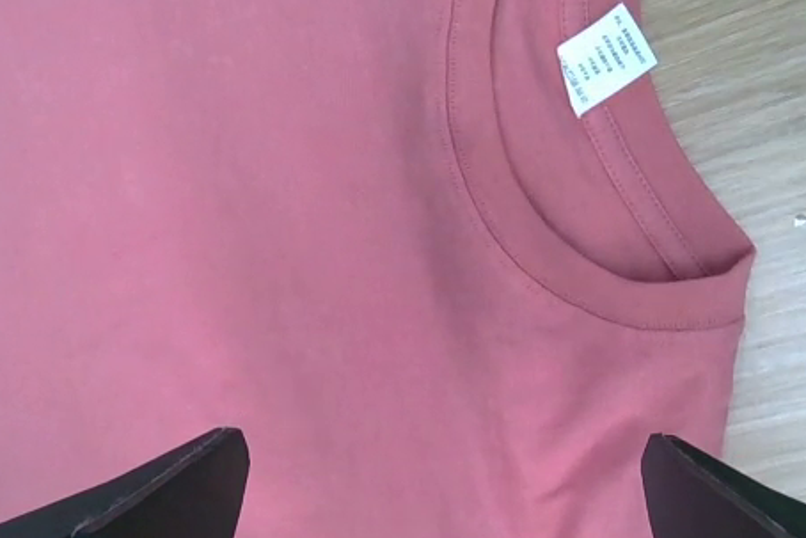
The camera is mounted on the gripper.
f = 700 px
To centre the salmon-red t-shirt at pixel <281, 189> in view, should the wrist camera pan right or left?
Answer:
Left.
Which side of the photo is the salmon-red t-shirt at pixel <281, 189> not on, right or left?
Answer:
Right.
